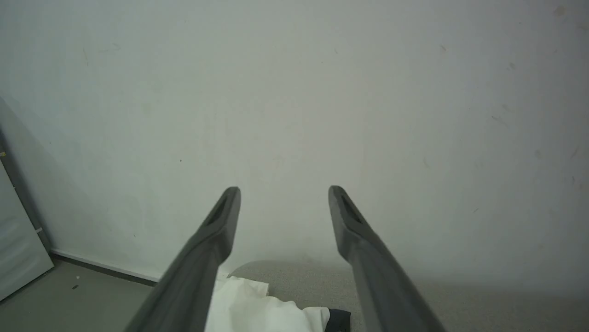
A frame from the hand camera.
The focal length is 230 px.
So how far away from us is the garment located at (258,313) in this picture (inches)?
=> 13.7 inches
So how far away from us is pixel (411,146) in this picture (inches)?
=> 18.6 inches
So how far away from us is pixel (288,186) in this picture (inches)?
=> 23.1 inches
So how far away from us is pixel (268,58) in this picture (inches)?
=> 19.1 inches
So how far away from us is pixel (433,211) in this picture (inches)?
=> 19.8 inches
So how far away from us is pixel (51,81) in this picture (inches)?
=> 26.6 inches
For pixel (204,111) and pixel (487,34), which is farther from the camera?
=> Pixel (204,111)
